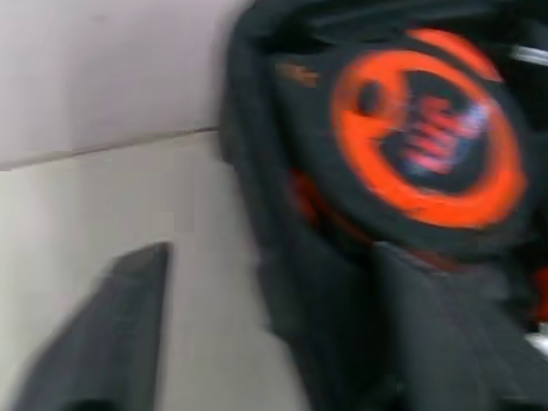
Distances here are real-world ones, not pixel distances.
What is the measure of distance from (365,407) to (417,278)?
0.030 meters

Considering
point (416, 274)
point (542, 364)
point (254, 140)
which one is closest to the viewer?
point (542, 364)

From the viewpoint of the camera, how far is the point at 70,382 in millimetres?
62

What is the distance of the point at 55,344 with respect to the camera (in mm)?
70

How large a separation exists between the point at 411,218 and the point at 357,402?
41mm

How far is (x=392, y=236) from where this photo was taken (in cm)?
11.1

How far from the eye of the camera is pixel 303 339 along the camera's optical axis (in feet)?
0.342

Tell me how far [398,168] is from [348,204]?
0.016 meters

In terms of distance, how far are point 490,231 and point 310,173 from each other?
0.143ft

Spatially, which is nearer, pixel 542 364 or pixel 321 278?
pixel 542 364

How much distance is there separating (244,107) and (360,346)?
0.062 meters

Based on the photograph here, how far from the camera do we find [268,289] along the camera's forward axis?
0.119m

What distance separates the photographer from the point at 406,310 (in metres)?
0.091

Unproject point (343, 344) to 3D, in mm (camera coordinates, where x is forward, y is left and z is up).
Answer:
(105, -14, -29)

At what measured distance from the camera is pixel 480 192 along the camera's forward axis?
0.121 meters

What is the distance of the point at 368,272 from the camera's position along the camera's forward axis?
11.3cm

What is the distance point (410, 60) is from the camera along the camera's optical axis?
0.439 ft

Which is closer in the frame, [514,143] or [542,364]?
[542,364]

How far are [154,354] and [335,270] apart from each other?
46 millimetres

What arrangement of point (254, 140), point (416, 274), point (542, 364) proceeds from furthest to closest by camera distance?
point (254, 140) → point (416, 274) → point (542, 364)

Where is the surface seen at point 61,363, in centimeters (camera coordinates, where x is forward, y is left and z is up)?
(6.5, 2.9, -2.1)

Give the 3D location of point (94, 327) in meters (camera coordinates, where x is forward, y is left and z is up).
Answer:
(0.070, 0.026, -0.018)
